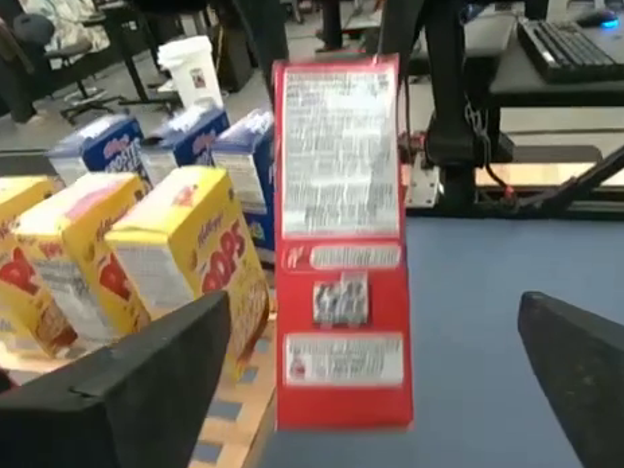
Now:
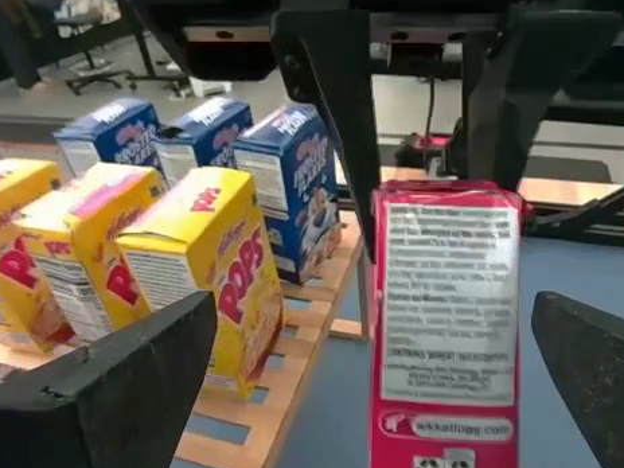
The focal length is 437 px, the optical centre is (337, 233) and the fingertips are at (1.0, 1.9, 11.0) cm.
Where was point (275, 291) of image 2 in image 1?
[258, 279]
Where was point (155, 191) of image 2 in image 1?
[139, 195]
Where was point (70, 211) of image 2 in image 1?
[61, 215]
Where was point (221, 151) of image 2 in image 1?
[200, 155]
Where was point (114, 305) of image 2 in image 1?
[109, 301]
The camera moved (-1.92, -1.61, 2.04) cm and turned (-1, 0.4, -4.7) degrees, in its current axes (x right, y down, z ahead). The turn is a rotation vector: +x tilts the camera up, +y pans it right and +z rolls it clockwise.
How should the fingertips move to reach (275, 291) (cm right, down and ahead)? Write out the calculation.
In image 1: (258, 279)
Lens distortion: small
Corrected for the turn = (258, 279) rotated by (1, -0.4, 4.7) degrees = (252, 265)
Shift in y = 265 - 291 = -26 px
Pixels from centre = 265 - 233 = 32 px
Depth = (focal length * move down - pixels from centre * move ahead) / shift = (437 * (-1.61) - 32 * 2.04) / (-26) = (-703.57 - 65.28) / (-26) = -768.85 / (-26) = 29.6 cm
Right of the camera = (x - centre x) * depth / focal length = (275 - 337) * 29.6 / 437 = -4.2 cm
Down from the camera = (y - centre y) * depth / focal length = (291 - 233) * 29.6 / 437 = 3.9 cm
From the fingertips = (right, down, depth) - fingertips = (-4.2, 3.9, 29.6) - (1.0, 1.9, 11.0) = (-5.2, 2.0, 18.6) cm
Between the fingers? no
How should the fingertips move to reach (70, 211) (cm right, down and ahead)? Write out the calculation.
In image 1: (61, 215)
Lens distortion: small
Corrected for the turn = (61, 215) rotated by (1, -0.4, 4.7) degrees = (59, 184)
Shift in y = 184 - 211 = -27 px
Pixels from centre = 184 - 233 = -49 px
Depth = (focal length * move down - pixels from centre * move ahead) / shift = (437 * (-1.61) - (-49) * 2.04) / (-27) = (-703.57 - (-99.96)) / (-27) = -603.61 / (-27) = 22.4 cm
Right of the camera = (x - centre x) * depth / focal length = (70 - 337) * 22.4 / 437 = -13.7 cm
Down from the camera = (y - centre y) * depth / focal length = (211 - 233) * 22.4 / 437 = -1.1 cm
From the fingertips = (right, down, depth) - fingertips = (-13.7, -1.1, 22.4) - (1.0, 1.9, 11.0) = (-14.7, -3.0, 11.4) cm
Between the fingers? no
